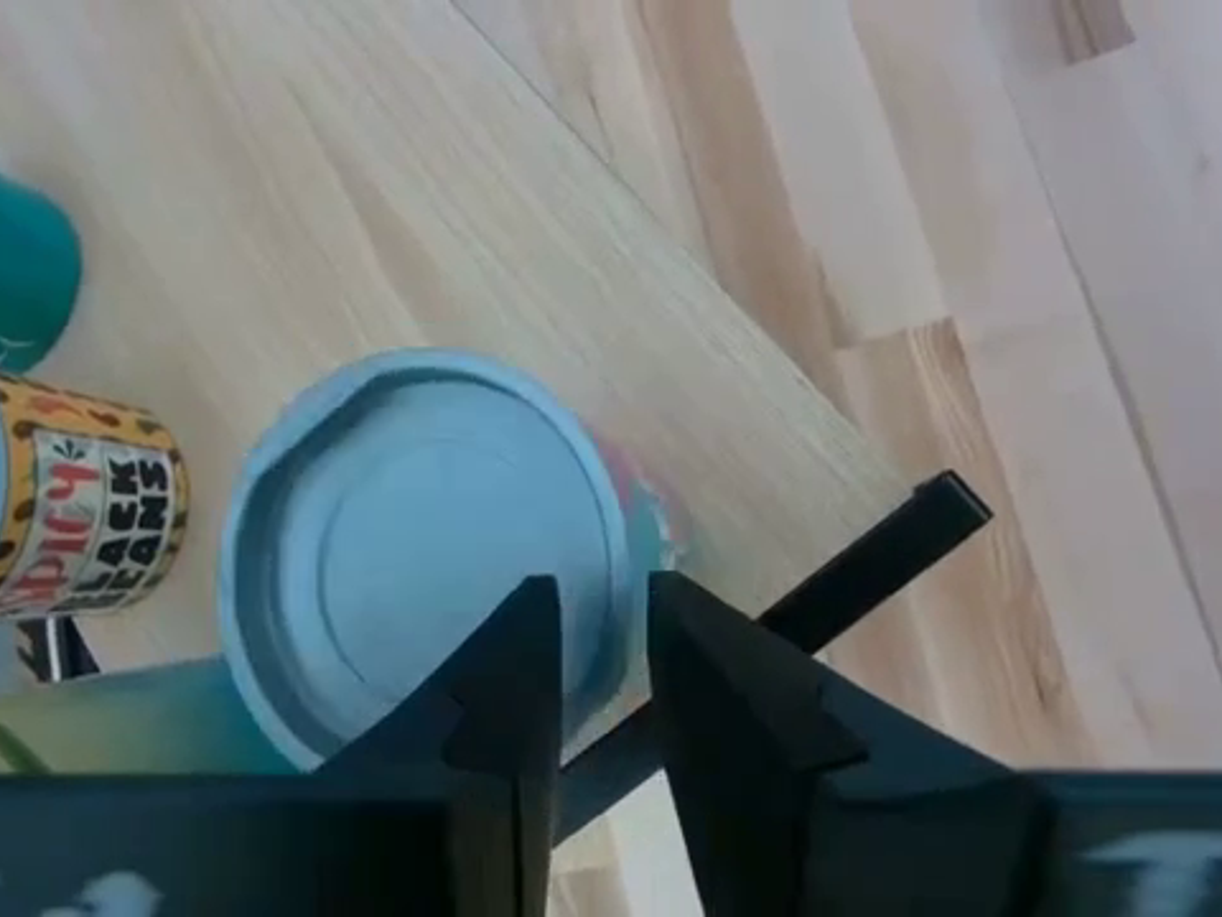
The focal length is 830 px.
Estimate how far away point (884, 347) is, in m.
0.313
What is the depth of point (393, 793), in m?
0.035
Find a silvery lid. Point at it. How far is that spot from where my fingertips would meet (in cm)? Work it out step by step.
Where the fingertips would meet: pixel (601, 611), depth ≈ 11.0 cm
Silvery lid: pixel (423, 495), depth ≈ 13.3 cm
Forward = object depth - fingertip depth = 13.3 - 11.0 = 2.3 cm
Right of the fingertips ≈ -2.6 cm
Down from the fingertips ≈ -1.4 cm
Straight-line distance = √(forward² + right² + down²) = √(2.3² + (-2.6)² + (-1.4)²) = 3.7 cm
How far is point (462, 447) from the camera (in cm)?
13.1
